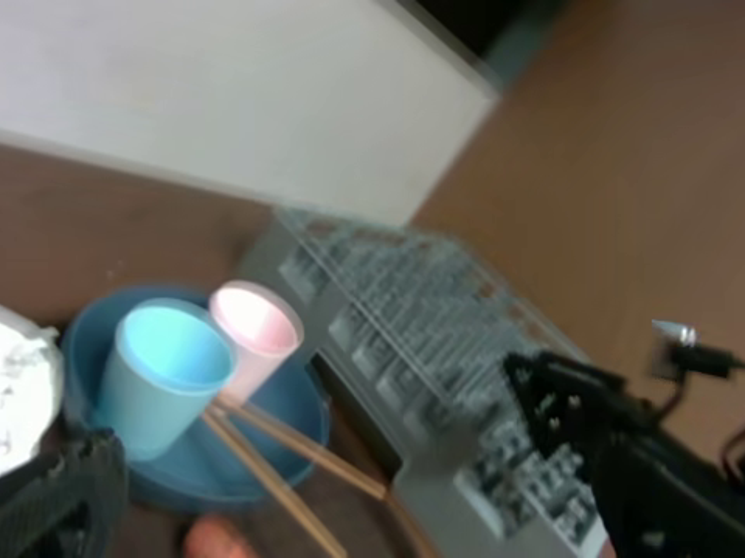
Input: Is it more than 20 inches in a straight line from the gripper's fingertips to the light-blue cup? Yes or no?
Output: no
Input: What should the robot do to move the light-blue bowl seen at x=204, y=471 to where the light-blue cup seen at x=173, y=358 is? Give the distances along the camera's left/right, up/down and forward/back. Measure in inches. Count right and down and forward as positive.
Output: [-0.8, -3.2, -0.3]
